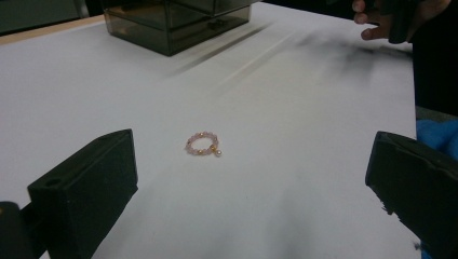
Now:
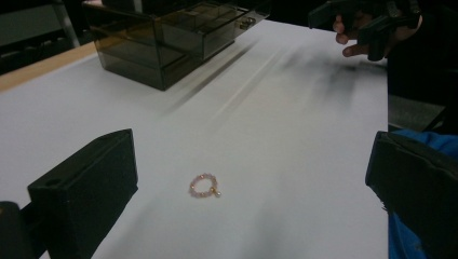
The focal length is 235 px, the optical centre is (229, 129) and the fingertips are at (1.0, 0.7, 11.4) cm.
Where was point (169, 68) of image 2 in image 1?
[177, 33]
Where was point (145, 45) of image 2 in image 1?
[153, 5]
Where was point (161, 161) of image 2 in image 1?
[158, 117]
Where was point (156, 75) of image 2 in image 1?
[162, 38]
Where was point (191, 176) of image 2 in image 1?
[190, 133]
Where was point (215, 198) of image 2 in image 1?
[214, 156]
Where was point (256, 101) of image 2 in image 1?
[267, 73]
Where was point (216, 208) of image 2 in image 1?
[215, 168]
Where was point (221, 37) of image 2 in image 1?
[234, 1]
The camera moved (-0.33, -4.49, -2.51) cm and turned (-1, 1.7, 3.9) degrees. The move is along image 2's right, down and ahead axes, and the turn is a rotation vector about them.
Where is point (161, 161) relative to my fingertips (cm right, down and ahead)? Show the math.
Match in image 1: (158, 117)
Lens distortion: small
Without the rotation = (158, 117) rotated by (1, -1.7, -3.9) degrees = (149, 118)
Shift in y = 118 − 161 = -43 px
Pixels from centre = 118 − 129 = -11 px
Depth = (focal length × move down − pixels from centre × move ahead) / shift = (235 × (-4.49) − (-11) × (-2.51)) / (-43) = (-1055.15 − 27.61) / (-43) = -1082.76 / (-43) = 25.2 cm
Right of the camera = (x − centre x) × depth / focal length = (161 − 229) × 25.2 / 235 = -7.3 cm
Down from the camera = (y − centre y) × depth / focal length = (161 − 129) × 25.2 / 235 = 3.4 cm
Offset = (right, down, depth) − fingertips = (-7.3, 3.4, 25.2) − (1.0, 0.7, 11.4) = (-8.3, 2.7, 13.8) cm
Between the fingers? no
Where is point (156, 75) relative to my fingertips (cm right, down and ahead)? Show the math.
Match in image 1: (162, 38)
Lens distortion: small
Without the rotation = (162, 38) rotated by (1, -1.7, -3.9) degrees = (148, 37)
Shift in y = 37 − 75 = -38 px
Pixels from centre = 37 − 129 = -92 px
Depth = (focal length × move down − pixels from centre × move ahead) / shift = (235 × (-4.49) − (-92) × (-2.51)) / (-38) = (-1055.15 − 230.92) / (-38) = -1286.07 / (-38) = 33.8 cm
Right of the camera = (x − centre x) × depth / focal length = (156 − 229) × 33.8 / 235 = -10.5 cm
Down from the camera = (y − centre y) × depth / focal length = (75 − 129) × 33.8 / 235 = -7.8 cm
Offset = (right, down, depth) − fingertips = (-10.5, -7.8, 33.8) − (1.0, 0.7, 11.4) = (-11.5, -8.5, 22.4) cm
Between the fingers? no
